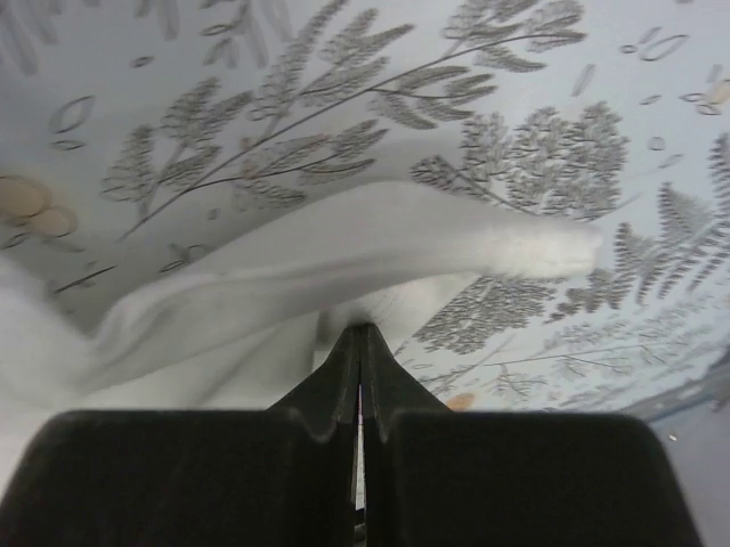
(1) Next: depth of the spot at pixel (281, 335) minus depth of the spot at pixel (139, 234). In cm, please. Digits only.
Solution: 3.5
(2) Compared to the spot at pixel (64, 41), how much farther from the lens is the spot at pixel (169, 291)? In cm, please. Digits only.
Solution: 3.6
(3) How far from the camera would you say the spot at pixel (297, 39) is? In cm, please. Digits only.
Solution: 8.1
